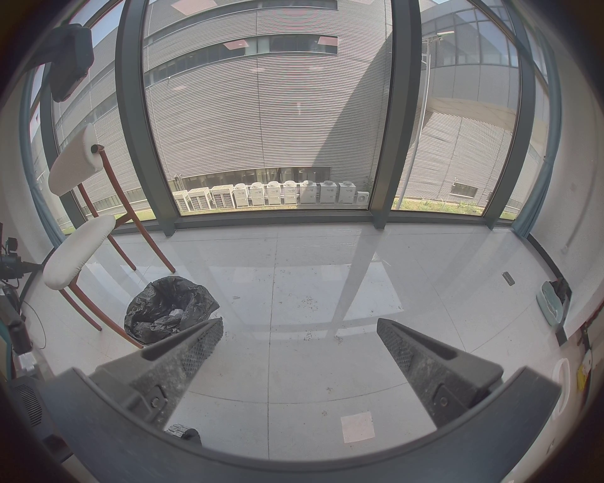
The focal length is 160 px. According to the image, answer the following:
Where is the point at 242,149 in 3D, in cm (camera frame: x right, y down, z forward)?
(-34.1, -54.0, 84.4)

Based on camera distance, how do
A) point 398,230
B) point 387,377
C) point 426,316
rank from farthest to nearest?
point 398,230 > point 426,316 > point 387,377

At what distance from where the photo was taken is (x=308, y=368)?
456mm

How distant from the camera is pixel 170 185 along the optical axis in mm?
929

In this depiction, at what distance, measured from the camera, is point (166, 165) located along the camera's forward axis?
840 mm

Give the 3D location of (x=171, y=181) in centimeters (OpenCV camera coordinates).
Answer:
(-90.4, -41.9, 91.2)

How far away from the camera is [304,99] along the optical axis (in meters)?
0.691

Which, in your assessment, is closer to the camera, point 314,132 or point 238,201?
point 314,132

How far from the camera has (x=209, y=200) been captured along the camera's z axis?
1024mm

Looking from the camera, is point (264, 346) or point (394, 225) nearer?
point (264, 346)

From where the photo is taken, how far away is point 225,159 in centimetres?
87.1

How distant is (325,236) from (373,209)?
401 millimetres

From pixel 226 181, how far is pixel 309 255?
70.4 cm

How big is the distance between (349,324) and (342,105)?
3.504 feet

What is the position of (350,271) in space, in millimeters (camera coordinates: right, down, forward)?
(241, 144, 763)

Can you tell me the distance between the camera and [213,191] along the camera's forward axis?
0.989 m

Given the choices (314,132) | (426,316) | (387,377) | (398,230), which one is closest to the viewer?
(387,377)

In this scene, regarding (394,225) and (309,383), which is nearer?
(309,383)

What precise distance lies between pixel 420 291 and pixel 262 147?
1.132 metres

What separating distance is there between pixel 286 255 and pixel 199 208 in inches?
29.86

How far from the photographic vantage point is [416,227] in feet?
3.393

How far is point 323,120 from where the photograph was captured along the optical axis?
0.765 metres

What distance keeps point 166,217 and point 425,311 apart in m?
1.594
